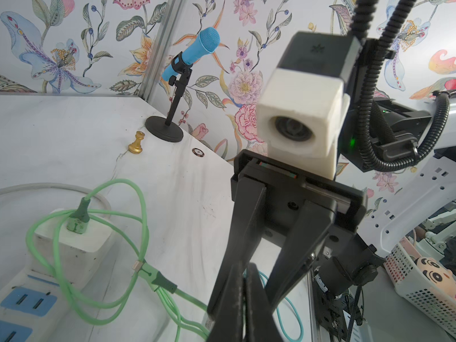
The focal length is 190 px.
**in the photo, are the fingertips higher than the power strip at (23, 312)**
yes

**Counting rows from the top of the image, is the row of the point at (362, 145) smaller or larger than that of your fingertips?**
smaller

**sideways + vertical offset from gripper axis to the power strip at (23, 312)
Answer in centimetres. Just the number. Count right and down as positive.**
[-18.7, 8.8]

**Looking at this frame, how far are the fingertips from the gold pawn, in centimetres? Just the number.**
43.4

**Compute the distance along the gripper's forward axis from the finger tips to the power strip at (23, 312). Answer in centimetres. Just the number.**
3.0

